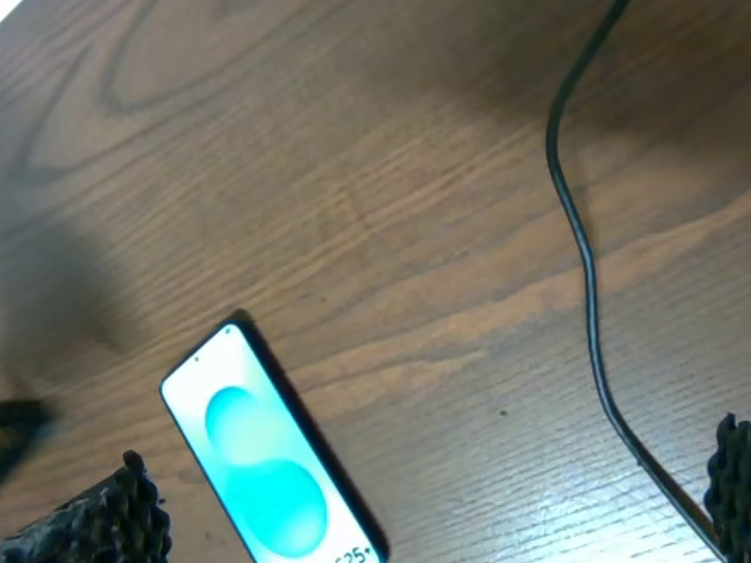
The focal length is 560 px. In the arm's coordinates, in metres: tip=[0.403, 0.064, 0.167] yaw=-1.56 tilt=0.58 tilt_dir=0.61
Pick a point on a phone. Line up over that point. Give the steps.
Phone: at (288, 495)
Going straight down, the gripper lands at: (550, 388)
Error right in the picture ≈ -0.139 m
Error up in the picture ≈ -0.065 m
Picture right, in the arm's axes = (cos(yaw), sin(yaw)) = (cos(-1.56), sin(-1.56)) = (0.011, -1.000)
Picture up, in the arm's axes = (-sin(yaw), cos(yaw)) = (1.000, 0.011)
Move = error right * picture right + error up * picture up = -0.139 * (0.011, -1.000) + (-0.065) * (1.000, 0.011) = (-0.067, 0.138) m
Goal = tip + move = (0.403, 0.064) + (-0.067, 0.138) = (0.336, 0.202) m
Distance to move = sqrt((-0.067)^2 + 0.138^2) = 0.153 m
Lined up already (within 0.02 m)? 0.153 >= 0.02, so no
